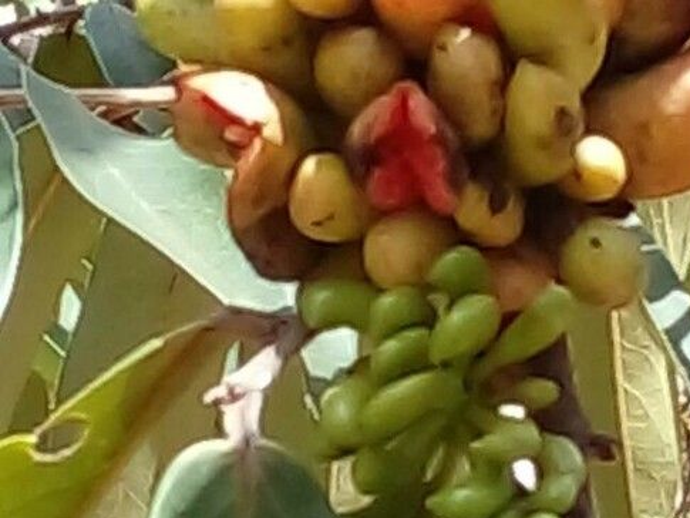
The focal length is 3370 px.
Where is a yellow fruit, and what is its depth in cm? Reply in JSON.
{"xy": [541, 124], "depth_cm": 56.3}
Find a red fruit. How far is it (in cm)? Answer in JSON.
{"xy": [406, 152], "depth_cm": 56.1}
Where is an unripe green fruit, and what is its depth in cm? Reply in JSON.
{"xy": [467, 81], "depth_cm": 56.7}
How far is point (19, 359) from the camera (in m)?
0.811
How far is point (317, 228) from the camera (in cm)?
57.3
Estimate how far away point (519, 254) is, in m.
0.574
